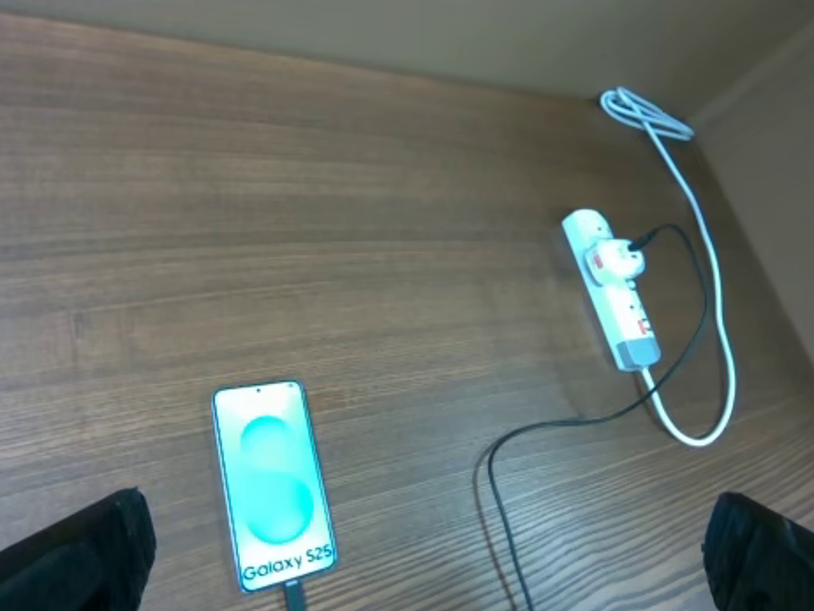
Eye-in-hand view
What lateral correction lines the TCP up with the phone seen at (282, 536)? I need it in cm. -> left by 11.2
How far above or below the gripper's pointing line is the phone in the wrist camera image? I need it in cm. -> down by 24.9
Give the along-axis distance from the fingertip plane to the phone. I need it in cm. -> 22.8
